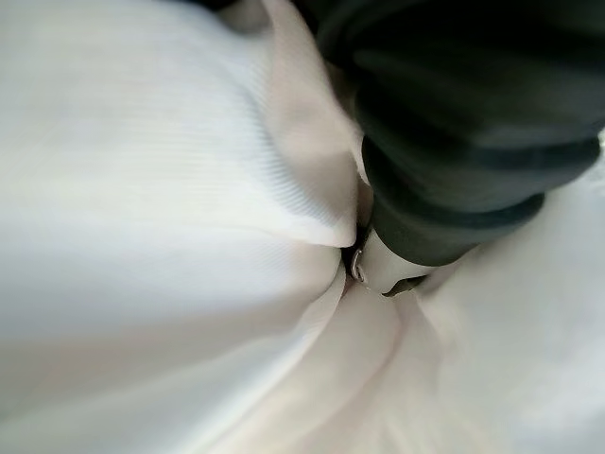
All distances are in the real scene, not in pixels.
[request] The point at (118, 148) to the point at (132, 219), how far? Use a full sentence.
[reply] The estimated distance from the point at (132, 219) to the point at (118, 148) is 2.0 cm.
[request] Find the depth of the point at (41, 219). Use a full sentence.
[reply] In camera coordinates, the point at (41, 219) has a depth of 7.3 cm.
[request] Quick one: depth of the point at (8, 67)? Use a full sentence.
[reply] The z-distance from the camera to the point at (8, 67) is 6.3 cm.
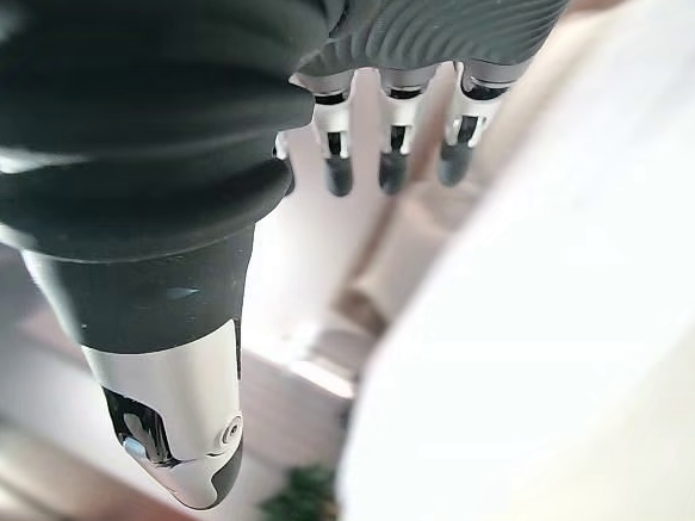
[request] The point at (539, 19) to the point at (254, 219), how far? Use a full sentence.
[reply] The estimated distance from the point at (254, 219) to the point at (539, 19) is 8.1 cm.
[request] Find the depth of the point at (539, 19). Use a full sentence.
[reply] In camera coordinates, the point at (539, 19) has a depth of 9.2 cm.
[request] Quick one: depth of the point at (138, 223)? Use a full sentence.
[reply] The z-distance from the camera to the point at (138, 223) is 6.0 cm.
